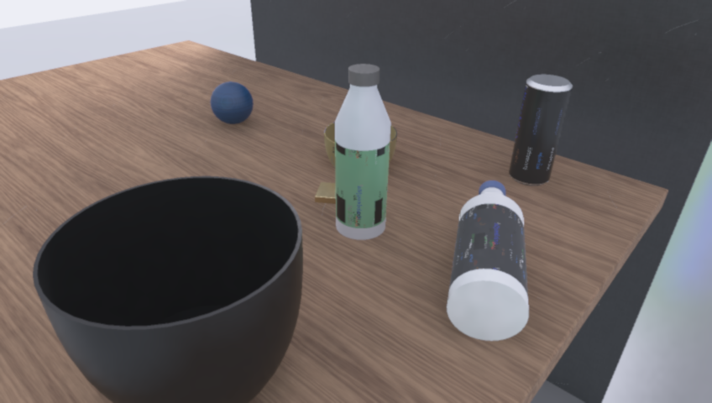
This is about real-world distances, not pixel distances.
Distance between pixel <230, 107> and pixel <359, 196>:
34.8 cm
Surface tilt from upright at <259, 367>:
11°
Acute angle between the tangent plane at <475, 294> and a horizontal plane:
90°
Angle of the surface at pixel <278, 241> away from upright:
5°
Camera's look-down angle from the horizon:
32°
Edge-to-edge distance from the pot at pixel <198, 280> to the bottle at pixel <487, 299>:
12.3 cm
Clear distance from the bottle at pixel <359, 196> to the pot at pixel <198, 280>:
12.0 cm
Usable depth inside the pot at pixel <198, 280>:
12.0 cm
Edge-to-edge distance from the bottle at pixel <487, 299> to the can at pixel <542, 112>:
8.9 cm
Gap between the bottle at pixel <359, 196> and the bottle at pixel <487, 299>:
8.0 cm
